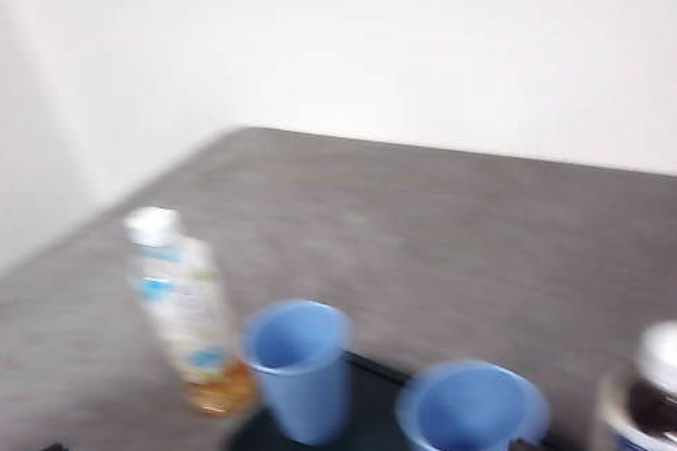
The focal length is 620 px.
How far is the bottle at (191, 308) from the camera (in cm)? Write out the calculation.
Actual size ≈ 6.6 cm
Endpoints: (151, 321), (224, 298)
Size in the image = √((224 − 151)² + (321 − 298)²) = 77 px
Distance from the camera = focal length × actual size ÷ size in the image = 620 × 6.6 ÷ 77 = 53.1 cm
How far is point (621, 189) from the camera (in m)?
0.705
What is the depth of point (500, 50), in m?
0.742
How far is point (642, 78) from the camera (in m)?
0.668
